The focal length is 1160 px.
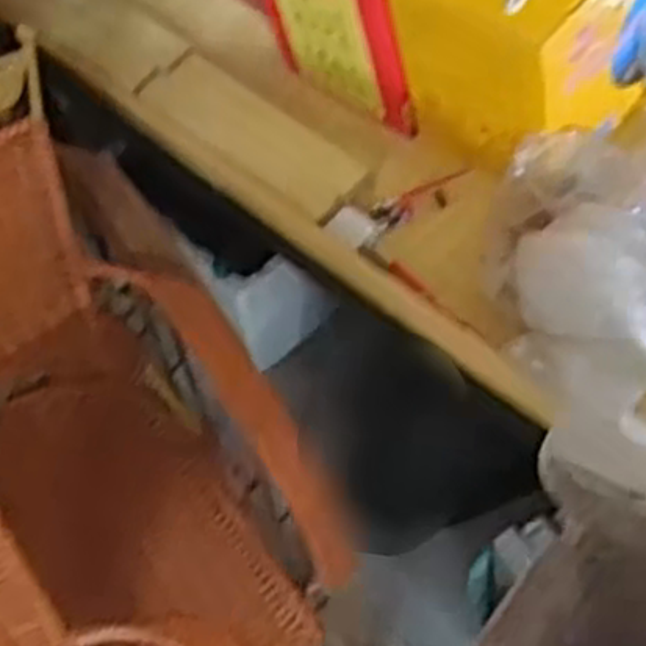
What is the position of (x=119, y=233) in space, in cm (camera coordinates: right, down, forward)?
(-22.6, -9.9, 129.3)

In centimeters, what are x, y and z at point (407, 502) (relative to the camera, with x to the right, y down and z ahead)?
(13.0, 27.3, 182.7)

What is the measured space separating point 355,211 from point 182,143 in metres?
0.26

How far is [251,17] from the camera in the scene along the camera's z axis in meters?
1.40

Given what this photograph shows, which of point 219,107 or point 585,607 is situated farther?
point 219,107

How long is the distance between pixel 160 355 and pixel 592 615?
3.564 feet

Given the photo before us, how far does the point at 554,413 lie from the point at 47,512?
2.078 ft

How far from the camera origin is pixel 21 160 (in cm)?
109.9

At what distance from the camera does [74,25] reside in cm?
141.3

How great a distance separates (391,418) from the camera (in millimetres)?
1837

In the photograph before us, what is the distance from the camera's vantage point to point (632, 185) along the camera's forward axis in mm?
1110

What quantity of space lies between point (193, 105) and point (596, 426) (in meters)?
0.63

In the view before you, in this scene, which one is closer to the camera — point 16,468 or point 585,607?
point 585,607

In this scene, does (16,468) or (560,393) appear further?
(16,468)

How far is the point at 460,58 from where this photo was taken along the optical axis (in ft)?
3.77

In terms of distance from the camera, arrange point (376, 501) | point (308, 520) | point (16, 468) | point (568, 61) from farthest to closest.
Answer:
point (376, 501), point (16, 468), point (308, 520), point (568, 61)

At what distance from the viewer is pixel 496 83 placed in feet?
3.78

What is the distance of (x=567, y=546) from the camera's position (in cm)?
50.0

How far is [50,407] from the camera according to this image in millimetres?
1386

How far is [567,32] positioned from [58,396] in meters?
0.72

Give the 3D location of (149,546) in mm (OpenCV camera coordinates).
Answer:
(-185, 237, 1282)

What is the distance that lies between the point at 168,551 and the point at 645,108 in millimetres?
705

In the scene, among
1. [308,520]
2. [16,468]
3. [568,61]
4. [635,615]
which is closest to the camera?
[635,615]
